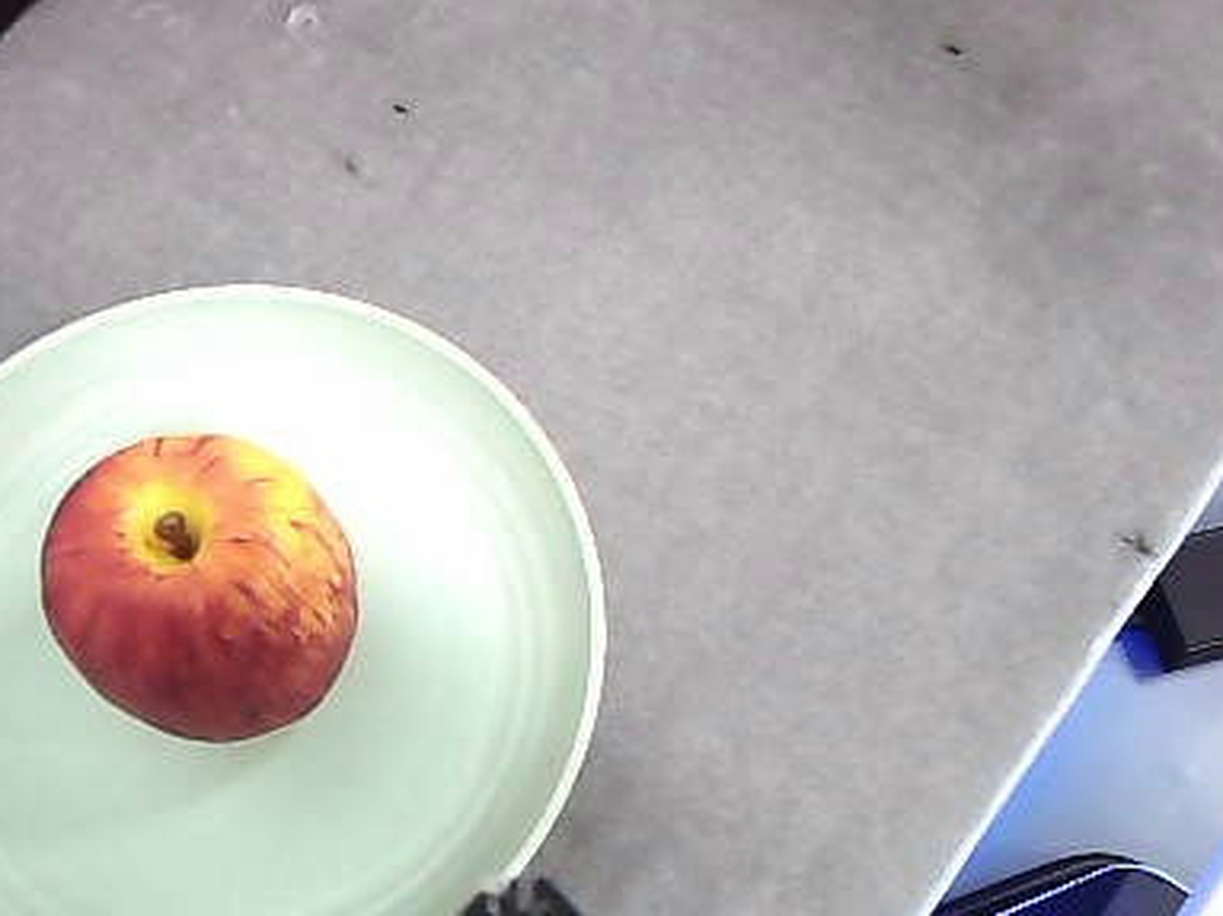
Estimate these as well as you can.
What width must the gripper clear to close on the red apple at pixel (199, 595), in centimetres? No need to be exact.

That'd be about 7 cm.

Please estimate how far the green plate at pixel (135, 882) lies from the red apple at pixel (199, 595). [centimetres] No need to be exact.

They're about 11 cm apart.

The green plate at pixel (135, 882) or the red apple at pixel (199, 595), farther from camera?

It would be the green plate.

